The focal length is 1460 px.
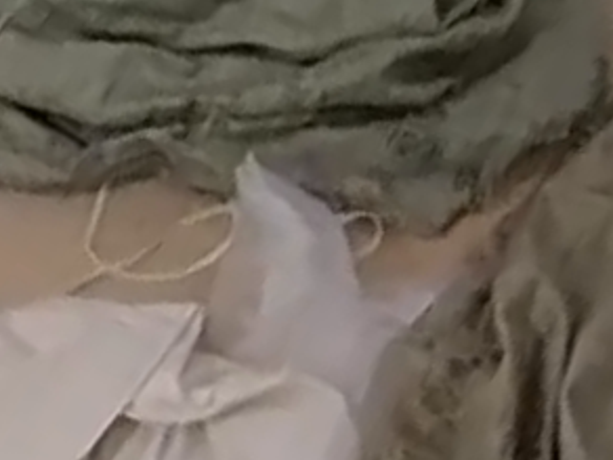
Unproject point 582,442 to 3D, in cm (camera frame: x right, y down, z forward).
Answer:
(19.1, 14.8, 100.5)

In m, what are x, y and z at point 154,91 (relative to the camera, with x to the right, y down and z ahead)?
(-0.137, -0.125, 1.347)

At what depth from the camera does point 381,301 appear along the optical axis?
121.3 cm

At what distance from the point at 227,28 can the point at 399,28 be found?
6.83 inches

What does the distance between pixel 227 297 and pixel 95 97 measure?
0.229 metres

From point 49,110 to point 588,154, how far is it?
0.497 metres

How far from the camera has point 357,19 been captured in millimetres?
1306

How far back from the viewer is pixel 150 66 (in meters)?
1.351

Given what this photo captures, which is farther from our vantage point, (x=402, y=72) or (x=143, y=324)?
(x=402, y=72)

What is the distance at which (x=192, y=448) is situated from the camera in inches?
42.34

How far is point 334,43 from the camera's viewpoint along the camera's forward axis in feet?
4.340

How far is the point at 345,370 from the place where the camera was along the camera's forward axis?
1.210m

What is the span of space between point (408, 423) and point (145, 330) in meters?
0.243

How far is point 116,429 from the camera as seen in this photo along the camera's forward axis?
1101 mm

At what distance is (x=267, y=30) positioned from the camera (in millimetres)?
1376

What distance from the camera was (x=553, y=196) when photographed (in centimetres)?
117.6

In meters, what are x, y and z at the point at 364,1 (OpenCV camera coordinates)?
(0.051, -0.200, 1.284)

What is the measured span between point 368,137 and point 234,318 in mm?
199

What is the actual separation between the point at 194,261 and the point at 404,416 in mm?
299
